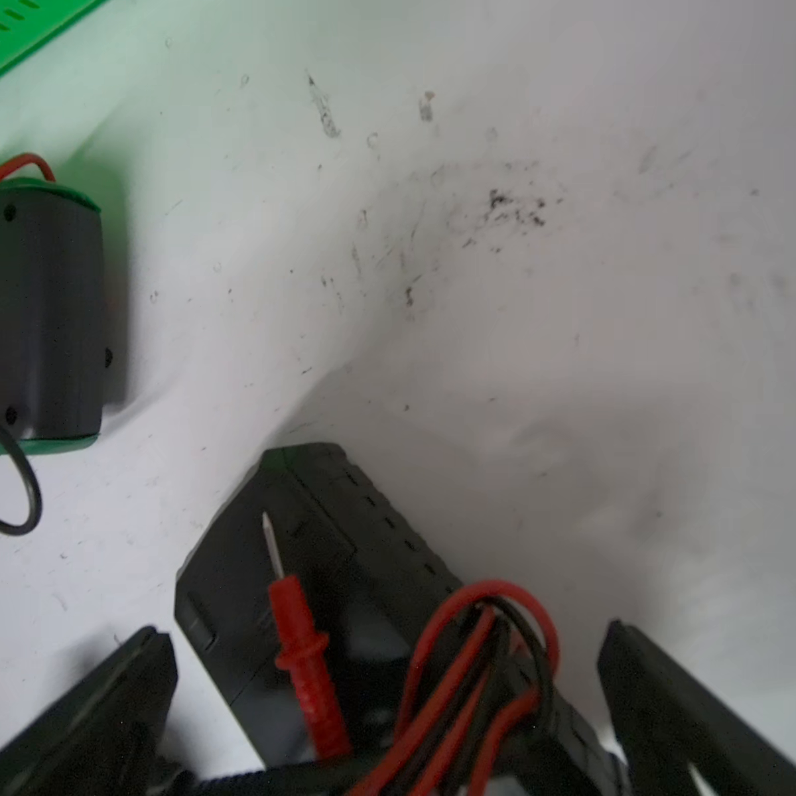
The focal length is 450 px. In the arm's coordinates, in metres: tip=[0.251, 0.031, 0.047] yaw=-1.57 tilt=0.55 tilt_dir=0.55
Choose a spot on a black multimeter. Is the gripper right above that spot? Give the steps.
Black multimeter: pixel (294, 550)
Spot straight below the gripper: (385, 648)
Offset right in the image ≈ -0.023 m
Offset up in the image ≈ 0.016 m
Image right, in the arm's axes = (cos(yaw), sin(yaw)) = (cos(-1.57), sin(-1.57)) = (0.001, -1.000)
Image up, in the arm's axes = (-sin(yaw), cos(yaw)) = (1.000, 0.001)
Move = offset right × image right + offset up × image up = -0.023 × (0.001, -1.000) + 0.016 × (1.000, 0.001) = (0.016, 0.023) m
New position = tip + move = (0.251, 0.031) + (0.016, 0.023) = (0.267, 0.054) m
Distance to move = √(0.016² + 0.023²) = 0.028 m
Lined up (within 0.02 m)? 0.028 ≥ 0.02, so no
